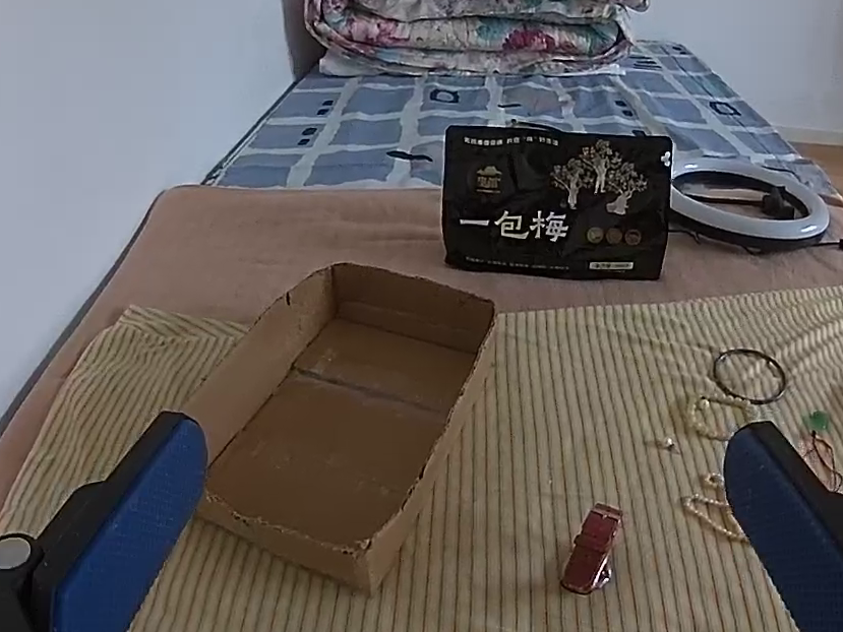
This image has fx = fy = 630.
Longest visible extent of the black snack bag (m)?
0.234
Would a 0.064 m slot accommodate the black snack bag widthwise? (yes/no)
No.
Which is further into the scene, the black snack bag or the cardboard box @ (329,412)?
black snack bag
